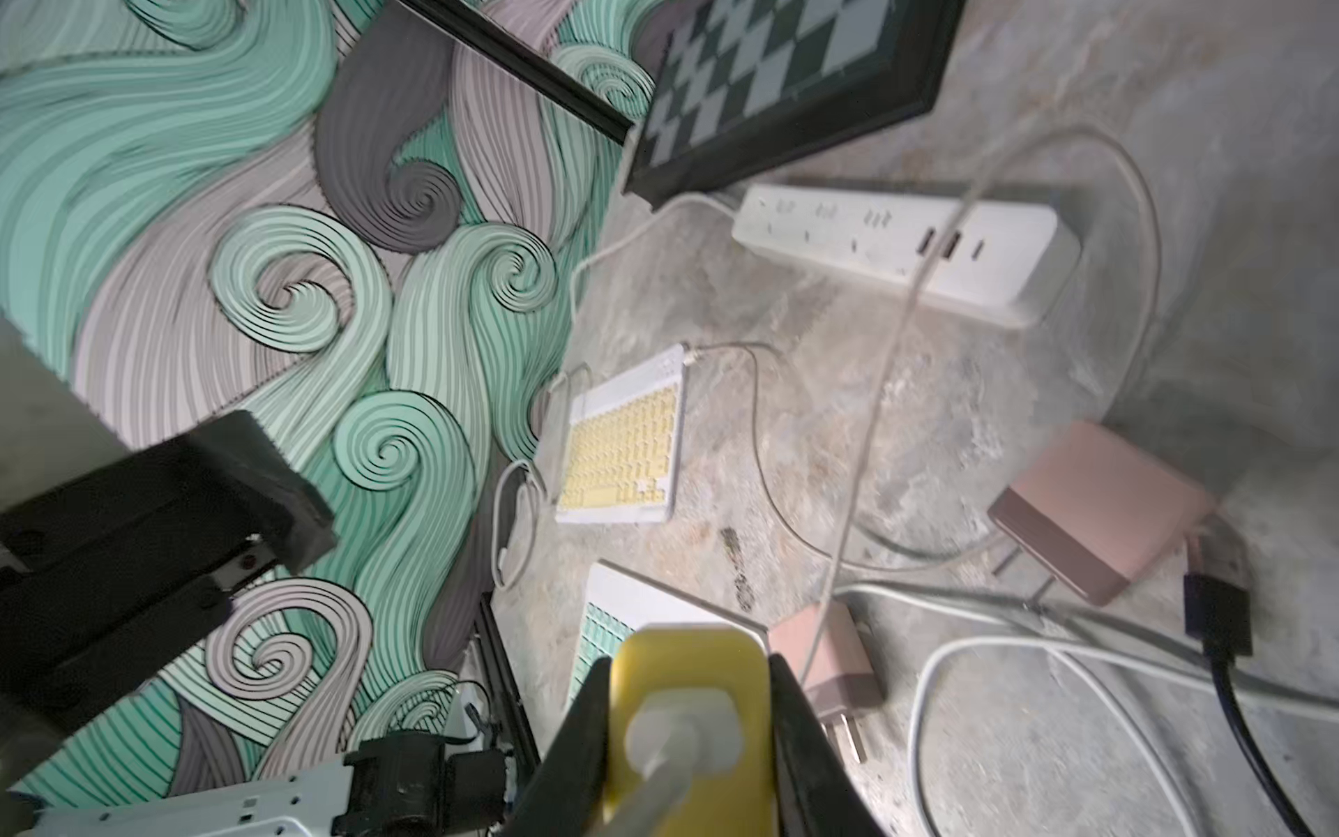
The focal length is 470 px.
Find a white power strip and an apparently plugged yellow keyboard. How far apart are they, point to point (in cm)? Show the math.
White power strip: at (834, 231), depth ≈ 27.1 cm
Apparently plugged yellow keyboard: at (625, 420), depth ≈ 48.1 cm
Gap across the image ≈ 17.8 cm
Depth gap = 48.1 − 27.1 = 21.0 cm
Total distance = √(gap across the image² + depth gap²) = √(17.8² + 21.0²) = 27.5 cm
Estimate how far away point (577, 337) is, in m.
0.69
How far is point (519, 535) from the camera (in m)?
0.69
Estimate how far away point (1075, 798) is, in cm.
15.6
